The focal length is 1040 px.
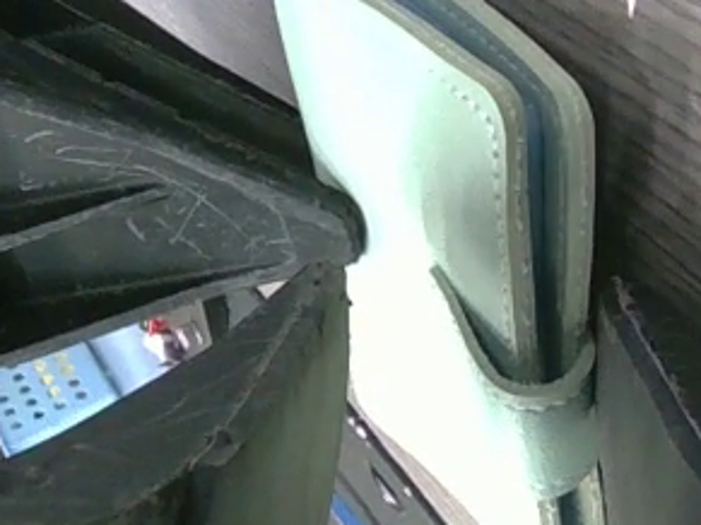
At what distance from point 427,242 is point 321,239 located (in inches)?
1.34

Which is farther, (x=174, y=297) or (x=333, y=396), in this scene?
(x=174, y=297)

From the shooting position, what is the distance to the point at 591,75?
0.131 m

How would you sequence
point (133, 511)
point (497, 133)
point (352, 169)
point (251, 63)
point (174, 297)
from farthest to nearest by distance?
1. point (251, 63)
2. point (174, 297)
3. point (352, 169)
4. point (497, 133)
5. point (133, 511)

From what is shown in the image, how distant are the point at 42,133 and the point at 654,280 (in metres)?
0.108

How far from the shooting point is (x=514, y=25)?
0.465 ft

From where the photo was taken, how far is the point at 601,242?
147 millimetres

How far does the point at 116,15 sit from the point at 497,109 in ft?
0.339

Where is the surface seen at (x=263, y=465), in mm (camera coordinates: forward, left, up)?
(90, 7, -17)

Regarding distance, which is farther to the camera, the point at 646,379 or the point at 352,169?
the point at 352,169

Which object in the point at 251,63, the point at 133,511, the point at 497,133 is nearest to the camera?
the point at 133,511

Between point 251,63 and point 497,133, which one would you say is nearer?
point 497,133

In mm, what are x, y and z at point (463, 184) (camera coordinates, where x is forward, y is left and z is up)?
(139, -15, 11)

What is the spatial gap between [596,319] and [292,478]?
0.060 metres

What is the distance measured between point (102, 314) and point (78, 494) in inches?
5.39

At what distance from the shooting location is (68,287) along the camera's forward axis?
0.210 meters

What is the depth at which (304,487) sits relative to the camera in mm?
110

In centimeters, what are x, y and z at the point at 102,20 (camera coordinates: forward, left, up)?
(20.0, 4.6, 4.6)

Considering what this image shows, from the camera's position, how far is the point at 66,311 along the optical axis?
0.208m

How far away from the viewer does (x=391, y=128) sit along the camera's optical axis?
15.4cm

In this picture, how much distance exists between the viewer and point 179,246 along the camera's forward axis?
19.9 cm

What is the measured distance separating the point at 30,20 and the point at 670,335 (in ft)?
0.454

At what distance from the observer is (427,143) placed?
0.473 ft
